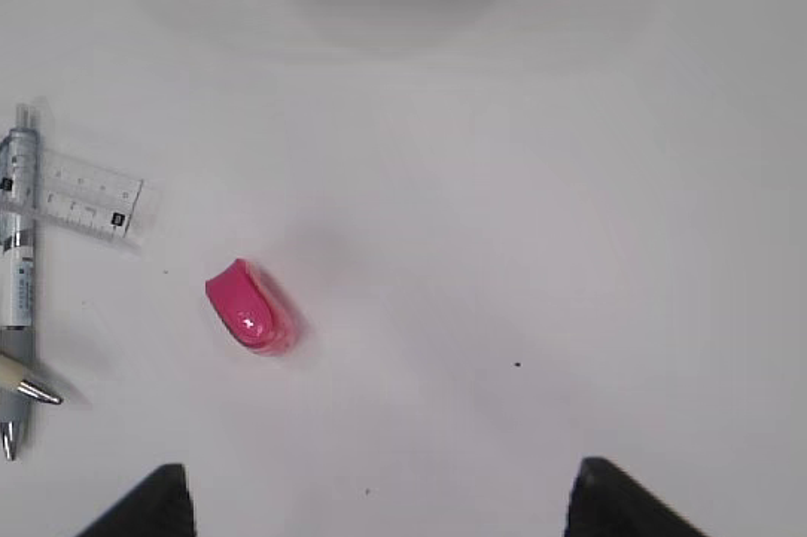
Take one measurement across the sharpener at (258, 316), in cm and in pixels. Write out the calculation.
Physical size ~ 4.0 cm
Endpoints: (224, 269), (284, 351)
Size in pixels = sqrt((284 - 224)**2 + (351 - 269)**2) = 102 px
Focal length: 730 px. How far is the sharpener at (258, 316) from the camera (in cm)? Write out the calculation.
Distance = focal length * physical size / size in pixels = 730 * 4.0 / 102 = 28.6 cm
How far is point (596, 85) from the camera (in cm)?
30.2
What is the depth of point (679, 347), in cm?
29.5
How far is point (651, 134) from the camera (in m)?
0.300
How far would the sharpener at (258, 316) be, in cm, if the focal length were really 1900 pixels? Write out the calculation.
Distance = focal length * physical size / size in pixels = 1900 * 4.0 / 102 = 74.5 cm
